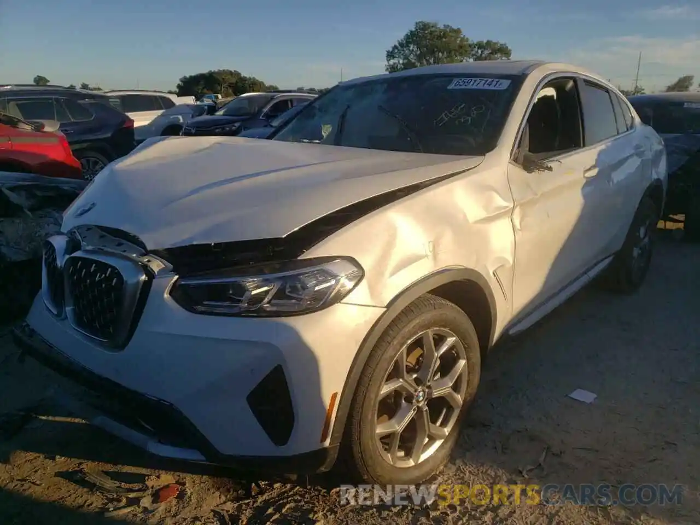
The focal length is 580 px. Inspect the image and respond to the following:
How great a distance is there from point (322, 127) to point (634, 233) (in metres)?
2.55

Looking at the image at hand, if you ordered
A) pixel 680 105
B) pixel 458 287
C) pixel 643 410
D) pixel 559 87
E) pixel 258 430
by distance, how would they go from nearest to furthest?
1. pixel 258 430
2. pixel 458 287
3. pixel 643 410
4. pixel 559 87
5. pixel 680 105

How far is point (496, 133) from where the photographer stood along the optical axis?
9.59 ft

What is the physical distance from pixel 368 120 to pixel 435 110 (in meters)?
0.43

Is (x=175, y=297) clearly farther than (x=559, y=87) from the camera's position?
No

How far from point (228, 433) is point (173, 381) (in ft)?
0.84

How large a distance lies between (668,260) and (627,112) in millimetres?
2038

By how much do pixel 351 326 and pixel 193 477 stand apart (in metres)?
1.17

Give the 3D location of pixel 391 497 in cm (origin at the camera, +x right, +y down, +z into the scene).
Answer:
(17, 97, 237)

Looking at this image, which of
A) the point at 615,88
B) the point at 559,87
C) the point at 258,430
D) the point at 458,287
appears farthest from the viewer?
the point at 615,88

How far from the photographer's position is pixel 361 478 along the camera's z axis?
220 cm

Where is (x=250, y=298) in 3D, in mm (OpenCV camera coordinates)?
(-332, 120, 1923)

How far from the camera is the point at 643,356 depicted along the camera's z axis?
12.1ft

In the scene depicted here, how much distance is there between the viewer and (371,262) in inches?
80.7

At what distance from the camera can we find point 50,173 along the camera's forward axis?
20.8 feet

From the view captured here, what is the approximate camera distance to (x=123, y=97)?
15.6 meters

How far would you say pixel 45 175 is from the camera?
6.21 m

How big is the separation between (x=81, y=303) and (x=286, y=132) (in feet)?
6.79

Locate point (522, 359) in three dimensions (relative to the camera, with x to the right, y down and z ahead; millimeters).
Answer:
(1106, 619, 3688)

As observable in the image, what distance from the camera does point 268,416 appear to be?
193 cm

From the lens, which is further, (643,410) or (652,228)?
(652,228)

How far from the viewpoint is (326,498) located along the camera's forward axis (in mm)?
2381
